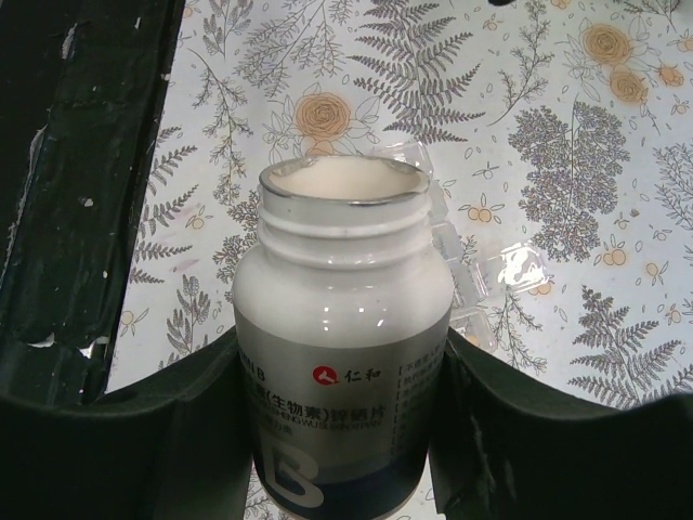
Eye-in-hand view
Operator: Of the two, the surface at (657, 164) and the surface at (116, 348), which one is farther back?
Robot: the surface at (657, 164)
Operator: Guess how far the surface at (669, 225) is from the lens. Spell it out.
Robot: two hundred ninety-seven millimetres
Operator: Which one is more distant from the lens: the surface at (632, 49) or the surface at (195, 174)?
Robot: the surface at (632, 49)
